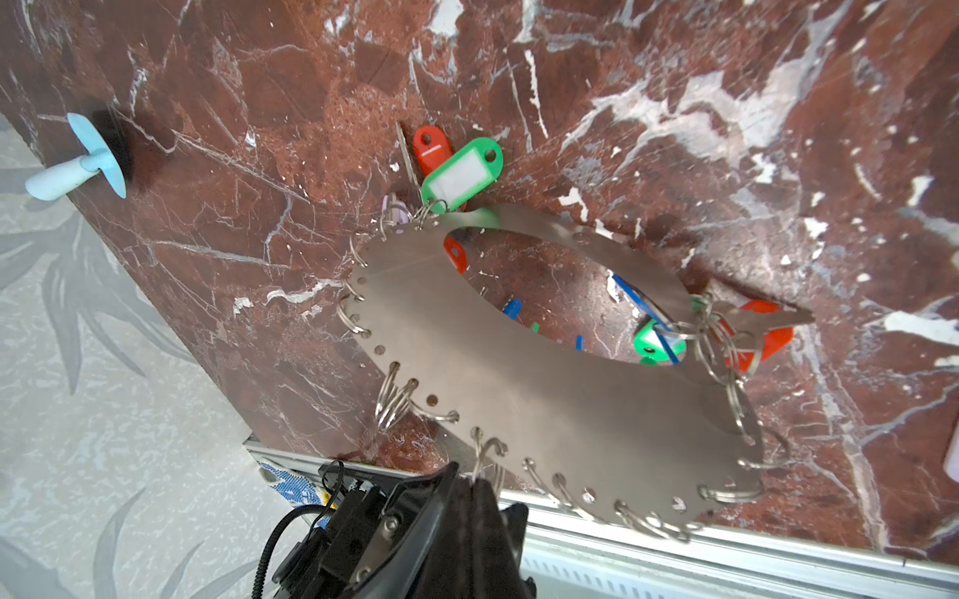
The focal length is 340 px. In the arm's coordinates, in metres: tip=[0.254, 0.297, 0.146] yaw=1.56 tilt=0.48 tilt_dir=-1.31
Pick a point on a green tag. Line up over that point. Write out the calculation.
Green tag: at (464, 175)
Going straight down, the gripper lands at: (489, 437)
Gap right in the image ~ -0.056 m
Gap up in the image ~ 0.048 m
Image right, in the arm's axes = (cos(yaw), sin(yaw)) = (cos(1.56), sin(1.56)) = (0.011, 1.000)
Image up, in the arm's axes = (-sin(yaw), cos(yaw)) = (-1.000, 0.011)
Move = gap right * image right + gap up * image up = -0.056 * (0.011, 1.000) + 0.048 * (-1.000, 0.011) = (-0.049, -0.055) m
Goal = tip + move = (0.254, 0.297) + (-0.049, -0.055) = (0.205, 0.242) m
Distance to move = sqrt((-0.049)**2 + (-0.055)**2) = 0.074 m
Already lined up (within 0.02 m)? 0.074 >= 0.02, so no
